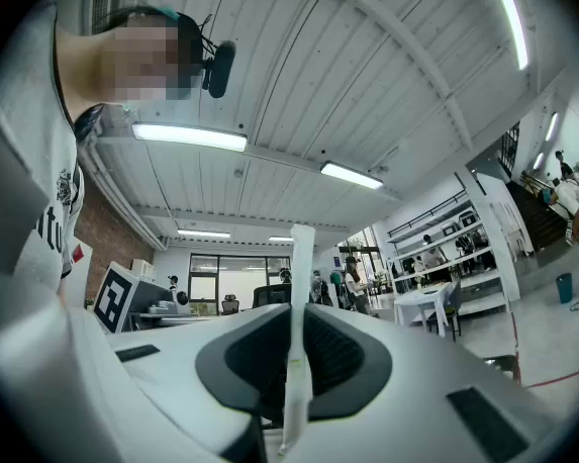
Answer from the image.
**In this picture, how far from the camera is pixel (319, 117)?
A. 1.36 m B. 0.68 m**
A.

**In this picture, how far from the camera is pixel (317, 131)?
A. 1.53 m B. 2.47 m C. 0.94 m**
A.

**In this picture, how far from the camera is pixel (349, 129)?
A. 1.01 m B. 1.50 m C. 2.22 m D. 0.68 m**
B.

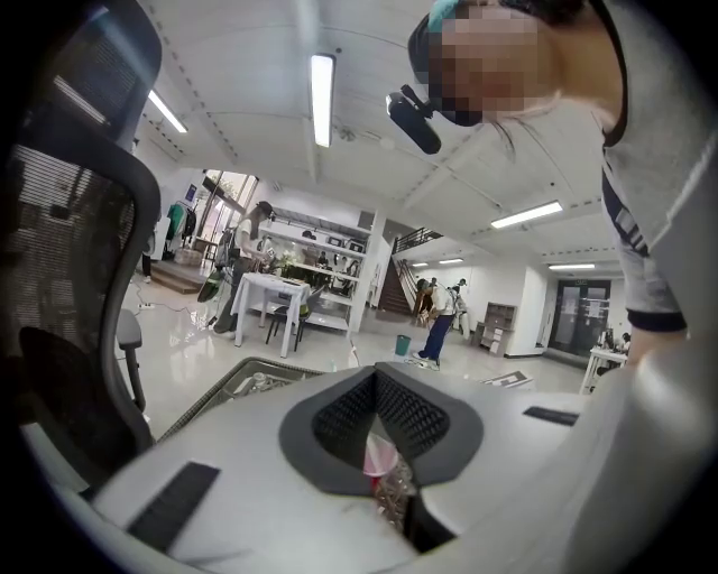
**In this picture, how far from the camera is pixel (407, 298)?
A. 1.01 m B. 0.47 m C. 2.18 m D. 4.71 m**
D.

**In this picture, how far from the camera is pixel (504, 267)?
A. 5.84 m B. 3.48 m C. 16.40 m D. 9.78 m**
B.

**In this picture, how far from the camera is pixel (447, 156)?
A. 1.69 m B. 0.91 m C. 3.14 m**
A.

